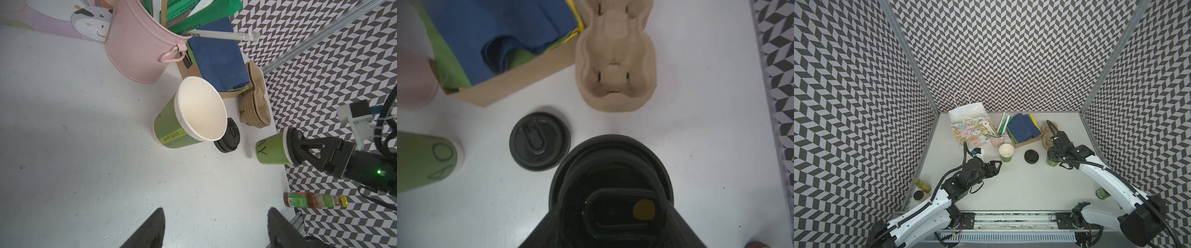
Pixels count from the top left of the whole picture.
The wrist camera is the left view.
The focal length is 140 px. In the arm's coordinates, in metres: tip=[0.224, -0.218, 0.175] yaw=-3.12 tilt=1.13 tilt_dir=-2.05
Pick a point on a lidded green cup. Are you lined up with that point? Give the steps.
Lidded green cup: pixel (271, 149)
Going straight down, the gripper lands at: (129, 208)
Error right in the picture ≈ 0.297 m
Error up in the picture ≈ 0.130 m
Picture right, in the arm's axes = (cos(yaw), sin(yaw)) = (cos(-3.12), sin(-3.12)) = (-1.000, -0.022)
Picture up, in the arm's axes = (-sin(yaw), cos(yaw)) = (0.022, -1.000)
Move = error right · picture right + error up · picture up = 0.297 · (-1.000, -0.022) + 0.130 · (0.022, -1.000) = (-0.294, -0.137) m
Target = tip + move = (0.224, -0.218) + (-0.294, -0.137) = (-0.070, -0.355) m
Length of the move = √((-0.294)² + (-0.137)²) = 0.324 m
Lined up (within 0.02 m)? 0.324 ≥ 0.02, so no
